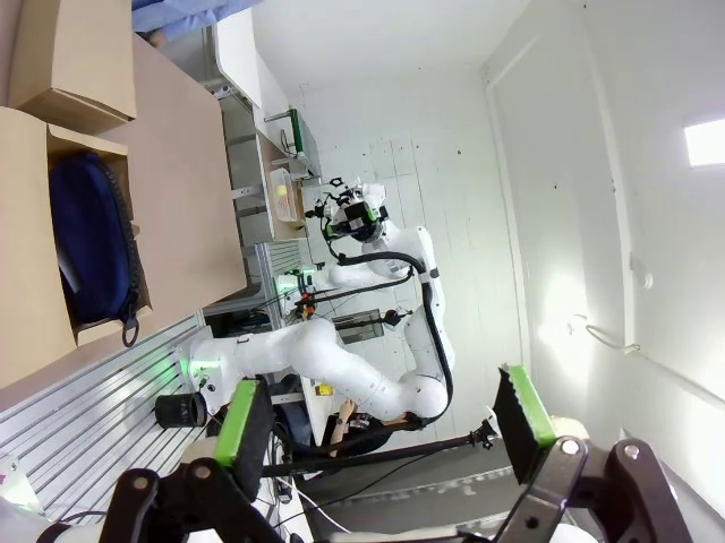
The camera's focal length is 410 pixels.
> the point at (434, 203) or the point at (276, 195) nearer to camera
The point at (276, 195).
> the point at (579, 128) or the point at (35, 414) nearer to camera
The point at (35, 414).
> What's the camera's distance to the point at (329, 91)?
3.50 meters.
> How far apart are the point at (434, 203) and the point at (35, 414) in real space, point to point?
3.47 meters.
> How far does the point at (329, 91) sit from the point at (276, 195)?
1.86 meters.
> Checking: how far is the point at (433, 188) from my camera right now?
3.60 meters.
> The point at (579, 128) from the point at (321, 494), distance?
3.50 meters.
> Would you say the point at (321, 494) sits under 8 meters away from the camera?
Yes.
